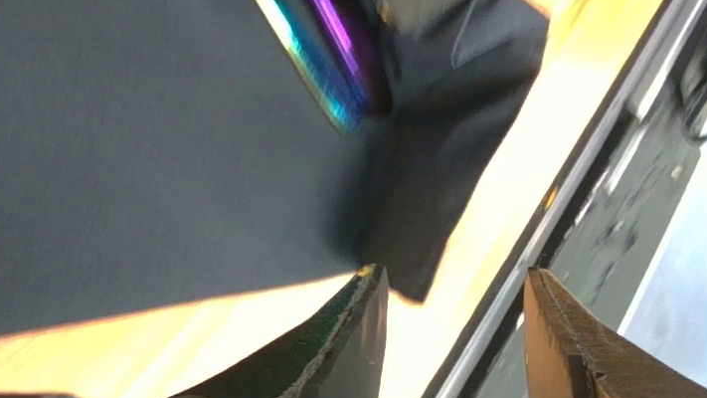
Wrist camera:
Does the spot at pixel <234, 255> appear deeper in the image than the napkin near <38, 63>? yes
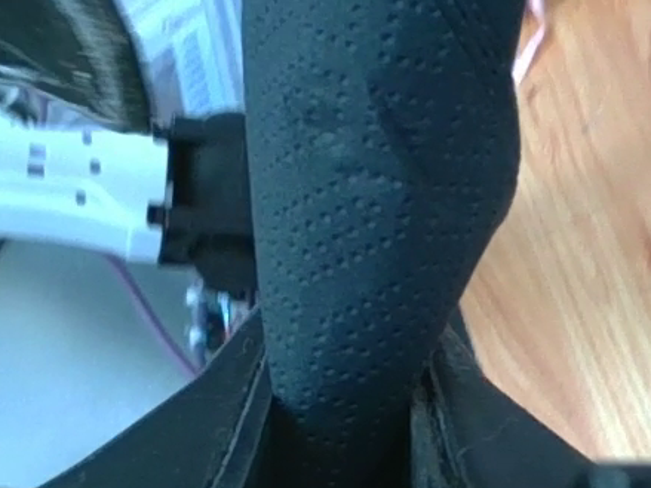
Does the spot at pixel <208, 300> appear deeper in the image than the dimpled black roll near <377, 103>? yes
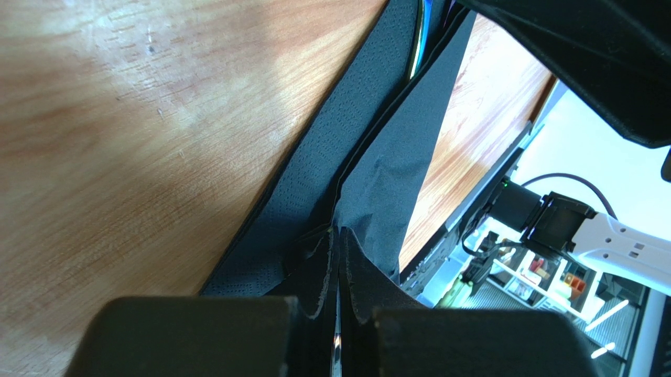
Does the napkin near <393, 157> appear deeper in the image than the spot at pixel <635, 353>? no
